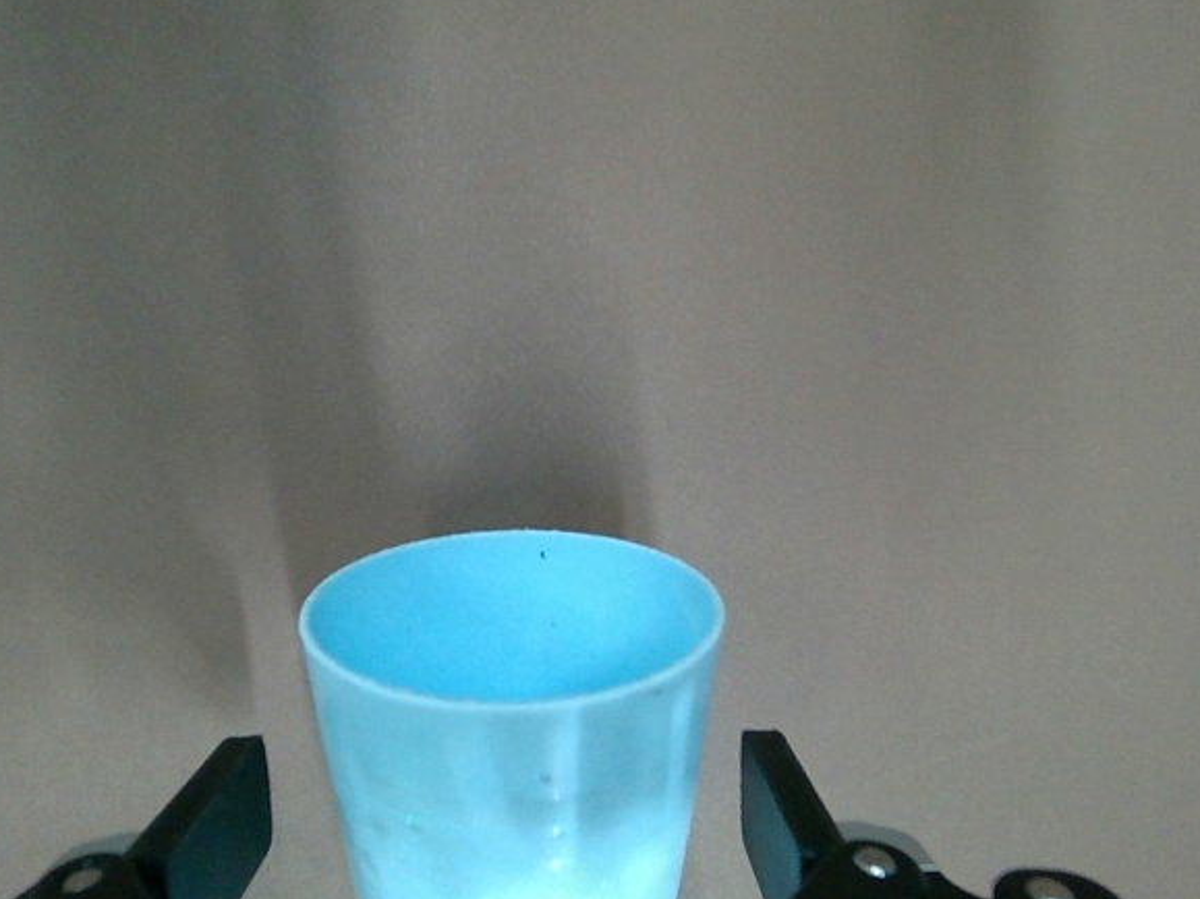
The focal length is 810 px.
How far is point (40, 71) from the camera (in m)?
0.154
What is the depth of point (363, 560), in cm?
16.3
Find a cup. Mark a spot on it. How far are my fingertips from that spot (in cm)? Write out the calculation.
Where the fingertips would meet: at (505, 748), depth ≈ 16.4 cm
Cup: at (508, 680), depth ≈ 17.3 cm
Forward = object depth - fingertip depth = 17.3 - 16.4 = 0.9 cm
Right of the fingertips ≈ 0.0 cm
Down from the fingertips ≈ -1.2 cm
Total distance = sqrt(forward^2 + right^2 + down^2) = sqrt(0.9^2 + 0.0^2 + (-1.2)^2) = 1.5 cm
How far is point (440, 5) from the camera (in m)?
0.169
